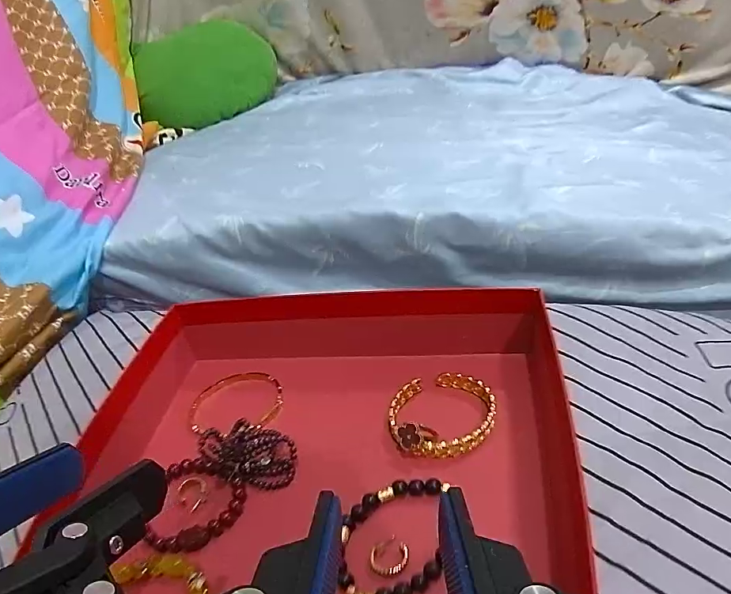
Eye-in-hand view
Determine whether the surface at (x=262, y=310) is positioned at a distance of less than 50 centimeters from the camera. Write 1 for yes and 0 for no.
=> 1
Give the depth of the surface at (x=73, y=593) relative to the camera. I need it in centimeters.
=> That's 6.5 centimeters.
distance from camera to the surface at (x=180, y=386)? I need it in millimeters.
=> About 317 millimeters from the camera.
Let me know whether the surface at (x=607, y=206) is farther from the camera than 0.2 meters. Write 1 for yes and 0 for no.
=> 1
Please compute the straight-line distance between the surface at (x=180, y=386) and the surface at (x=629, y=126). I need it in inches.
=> Looks like 28.5 inches.
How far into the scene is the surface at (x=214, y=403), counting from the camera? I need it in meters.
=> It's 0.298 meters away.
